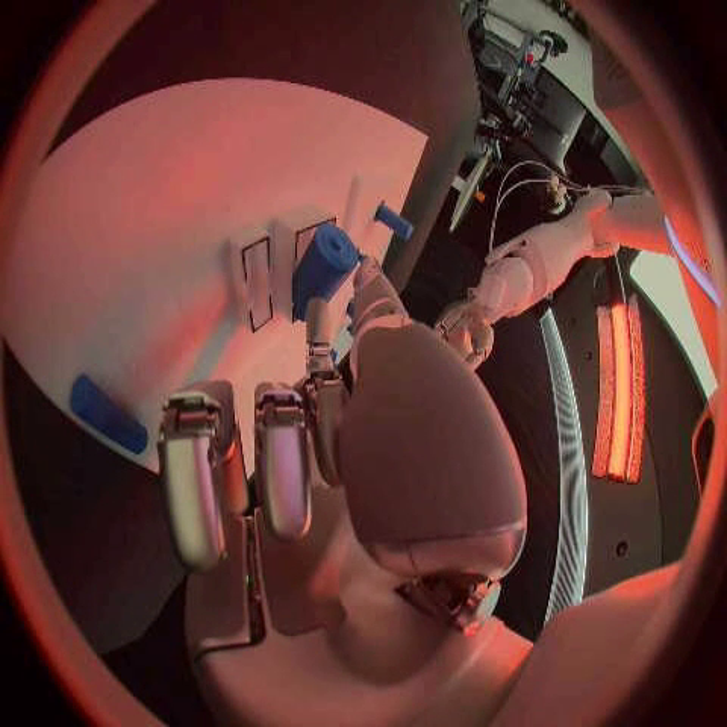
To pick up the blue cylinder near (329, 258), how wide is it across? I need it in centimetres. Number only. 3.0
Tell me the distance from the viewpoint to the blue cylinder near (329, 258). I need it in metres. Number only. 0.114
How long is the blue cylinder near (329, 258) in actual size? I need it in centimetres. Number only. 6.4
